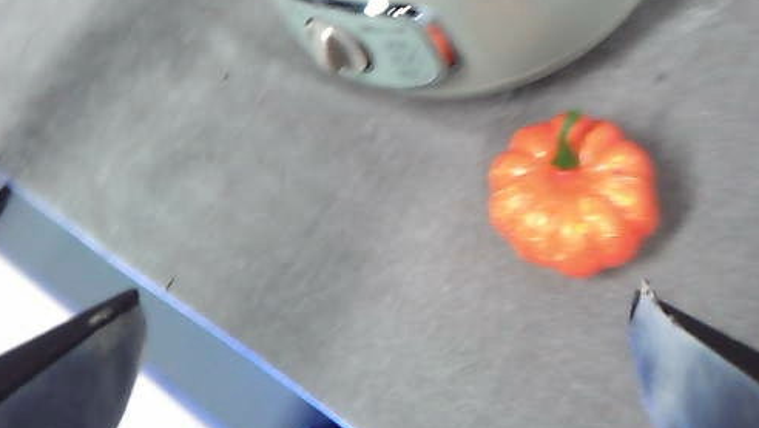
In this image, is the orange pumpkin less than 30 centimeters from the tips of the fingers? Return a boolean.
true
The gripper tips — how far from the knob? Use centimetres. Leave out the unit.
25.4
